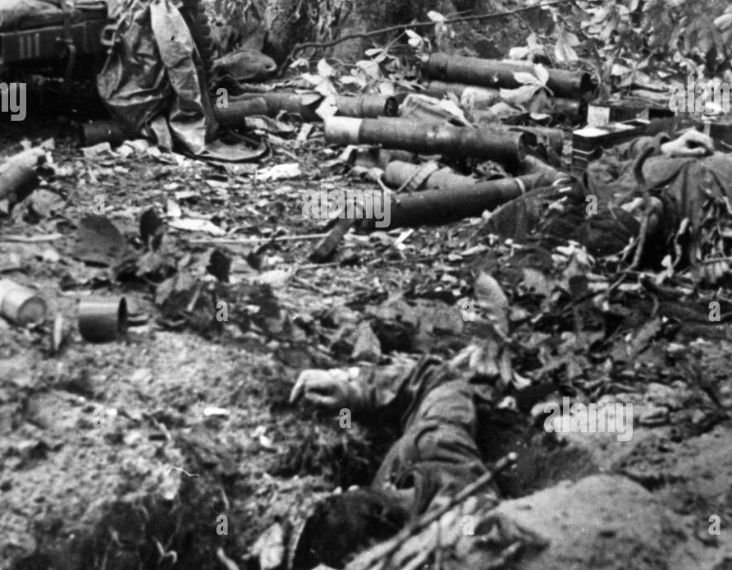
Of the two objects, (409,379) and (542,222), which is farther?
(542,222)

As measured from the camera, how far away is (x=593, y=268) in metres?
5.44

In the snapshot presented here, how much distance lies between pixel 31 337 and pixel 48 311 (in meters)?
0.15

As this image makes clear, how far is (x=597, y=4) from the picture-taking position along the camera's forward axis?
31.5 feet

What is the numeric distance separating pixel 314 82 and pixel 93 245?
10.3ft

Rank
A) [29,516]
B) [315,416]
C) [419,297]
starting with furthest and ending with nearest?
[419,297] → [315,416] → [29,516]

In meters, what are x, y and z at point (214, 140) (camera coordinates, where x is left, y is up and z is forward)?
(0.79, 0.75, 7.21)

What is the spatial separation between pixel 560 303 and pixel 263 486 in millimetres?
1523

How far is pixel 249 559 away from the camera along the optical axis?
3.92m

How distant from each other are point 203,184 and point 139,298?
189 cm

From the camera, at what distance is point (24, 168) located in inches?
228

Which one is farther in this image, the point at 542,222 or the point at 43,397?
the point at 542,222

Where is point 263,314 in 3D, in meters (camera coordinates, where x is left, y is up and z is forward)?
(0.36, -0.11, 4.95)

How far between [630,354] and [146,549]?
184cm

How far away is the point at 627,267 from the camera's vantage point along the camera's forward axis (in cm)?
543

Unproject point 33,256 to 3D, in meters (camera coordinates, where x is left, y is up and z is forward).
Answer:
(1.23, 0.10, 5.15)

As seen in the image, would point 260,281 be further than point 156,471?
Yes

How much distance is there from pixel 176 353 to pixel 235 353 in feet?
0.65

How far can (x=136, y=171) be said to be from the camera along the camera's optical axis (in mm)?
6803

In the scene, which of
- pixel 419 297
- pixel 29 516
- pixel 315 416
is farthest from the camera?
pixel 419 297

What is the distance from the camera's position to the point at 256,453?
429cm

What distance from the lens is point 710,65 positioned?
8.30 metres

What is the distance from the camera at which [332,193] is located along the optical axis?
6.68 meters
